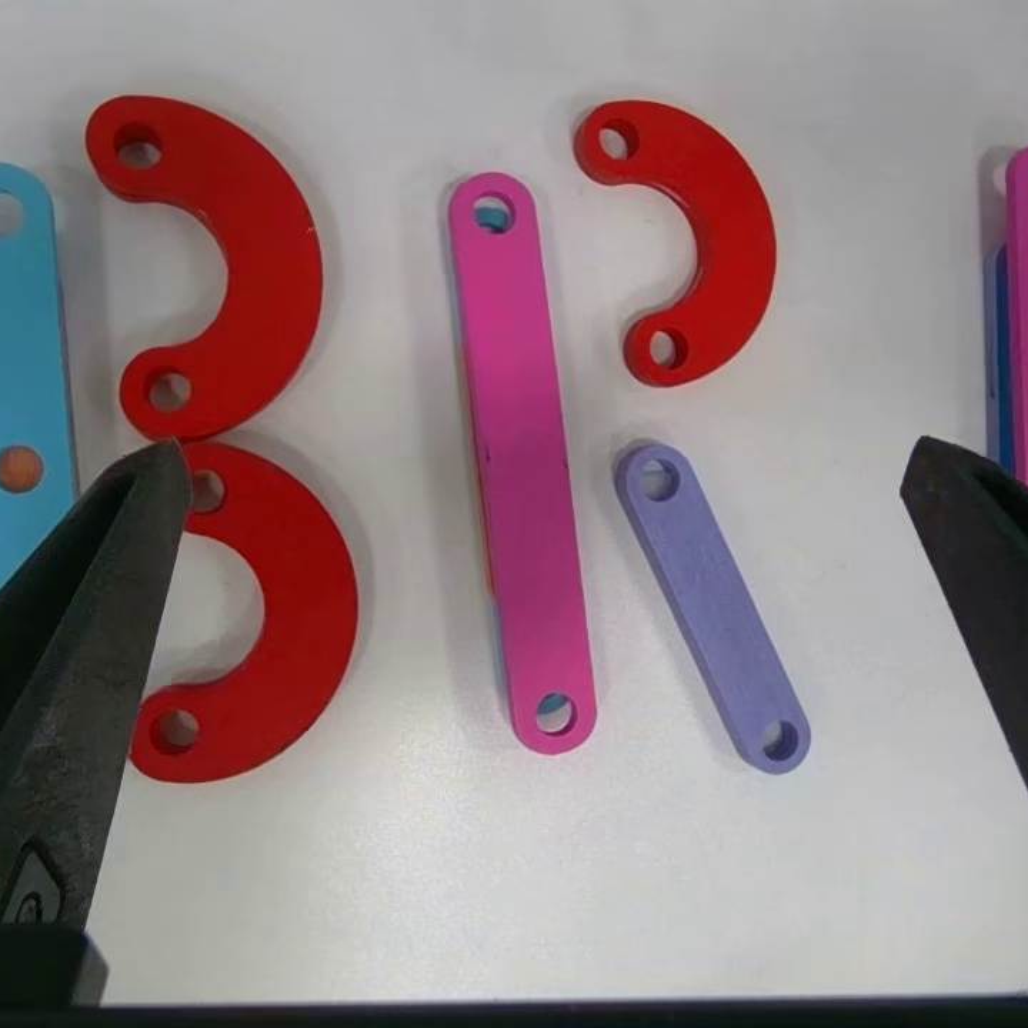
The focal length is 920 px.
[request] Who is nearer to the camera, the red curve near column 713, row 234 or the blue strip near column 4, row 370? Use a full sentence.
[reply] Between the red curve near column 713, row 234 and the blue strip near column 4, row 370, the one that comes first in depth is the blue strip.
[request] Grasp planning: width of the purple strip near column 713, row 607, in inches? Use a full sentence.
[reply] Side to side, the width of the purple strip near column 713, row 607 is about 0.8 in.
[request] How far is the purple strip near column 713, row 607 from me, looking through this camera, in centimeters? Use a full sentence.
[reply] The range from the camera to the purple strip near column 713, row 607 is 22.2 cm.
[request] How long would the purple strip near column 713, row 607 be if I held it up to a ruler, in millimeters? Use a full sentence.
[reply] In the real world, the longest dimension of the purple strip near column 713, row 607 is about 89 mm.
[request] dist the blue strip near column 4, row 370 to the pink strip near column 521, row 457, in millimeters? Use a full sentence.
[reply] The actual distance between the blue strip near column 4, row 370 and the pink strip near column 521, row 457 is close to 108 mm.
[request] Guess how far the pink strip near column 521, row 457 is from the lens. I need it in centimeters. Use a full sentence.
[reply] The depth of the pink strip near column 521, row 457 is 21.0 cm.
